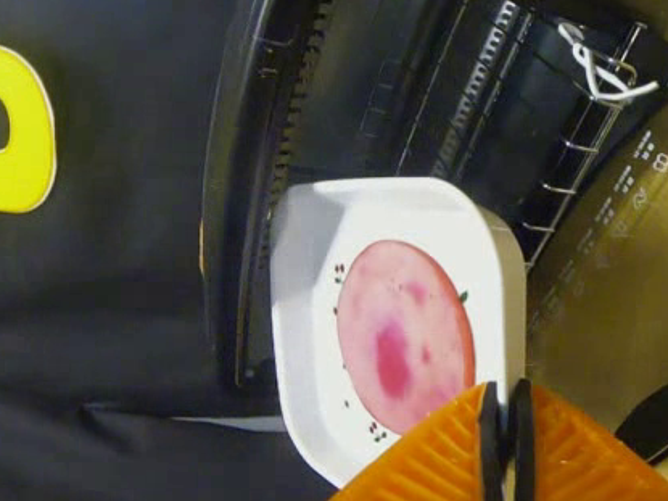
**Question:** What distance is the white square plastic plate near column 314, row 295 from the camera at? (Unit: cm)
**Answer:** Looks like 24.4 centimetres.

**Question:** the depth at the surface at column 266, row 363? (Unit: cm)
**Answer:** Somewhere near 31.3 centimetres.

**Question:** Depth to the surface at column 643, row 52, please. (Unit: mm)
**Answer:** I'd say 178 millimetres.

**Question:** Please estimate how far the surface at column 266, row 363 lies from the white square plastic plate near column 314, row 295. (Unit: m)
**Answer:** I'd say 0.093 metres.

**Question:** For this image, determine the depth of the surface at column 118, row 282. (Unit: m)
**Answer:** Close to 0.867 metres.

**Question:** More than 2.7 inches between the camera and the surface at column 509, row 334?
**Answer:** yes

